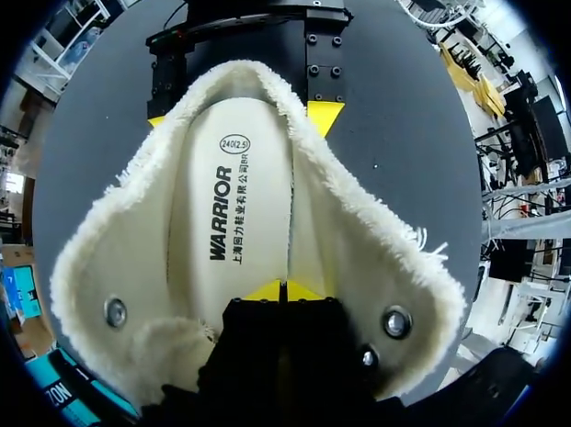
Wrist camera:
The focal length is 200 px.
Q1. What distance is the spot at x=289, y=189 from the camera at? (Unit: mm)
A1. 97

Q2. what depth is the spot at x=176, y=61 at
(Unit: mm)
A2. 79

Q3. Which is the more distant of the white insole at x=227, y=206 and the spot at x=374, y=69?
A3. spot at x=374, y=69

